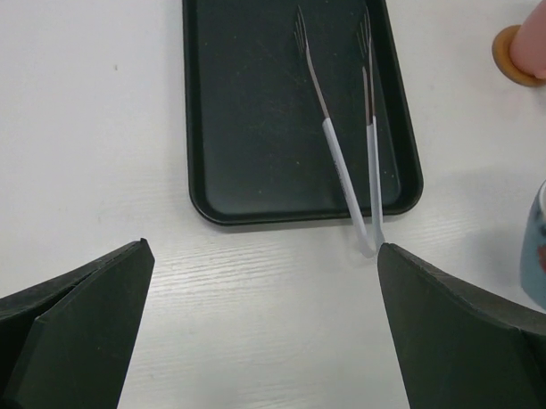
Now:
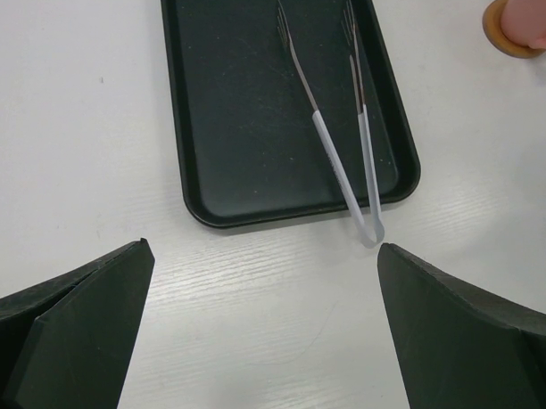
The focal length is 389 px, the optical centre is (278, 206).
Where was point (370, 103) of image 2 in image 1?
[379, 116]
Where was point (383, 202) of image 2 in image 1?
[384, 213]
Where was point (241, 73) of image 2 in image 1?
[255, 74]
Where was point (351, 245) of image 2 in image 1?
[349, 253]
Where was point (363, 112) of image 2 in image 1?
[372, 124]
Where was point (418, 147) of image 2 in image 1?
[422, 163]
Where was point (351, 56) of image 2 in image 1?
[365, 68]
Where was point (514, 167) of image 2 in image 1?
[512, 191]
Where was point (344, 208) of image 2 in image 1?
[346, 216]
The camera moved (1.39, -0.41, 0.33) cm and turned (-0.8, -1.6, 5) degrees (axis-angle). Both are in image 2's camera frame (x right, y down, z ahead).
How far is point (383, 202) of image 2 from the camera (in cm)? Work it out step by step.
Match in image 1: (384, 213)
Lens distortion: small
With the camera's turn undone = (384, 213) rotated by (0.8, 1.6, -5) degrees = (396, 198)
Parallax in x = 396 - 383 = 13 px
Pixels from centre = 396 - 278 = 118 px
Depth = (focal length * move right - pixels from centre * move ahead) / parallax = (389 * 1.39 - 118 * 0.33) / 13 = (540.71 - 38.94) / 13 = 501.77 / 13 = 38.6 cm
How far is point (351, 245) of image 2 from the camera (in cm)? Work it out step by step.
Match in image 1: (349, 253)
Lens distortion: small
With the camera's turn undone = (349, 253) rotated by (0.8, 1.6, -5) degrees = (364, 241)
Parallax in x = 364 - 351 = 13 px
Pixels from centre = 364 - 278 = 86 px
Depth = (focal length * move right - pixels from centre * move ahead) / parallax = (389 * 1.39 - 86 * 0.33) / 13 = (540.71 - 28.38) / 13 = 512.33 / 13 = 39.4 cm
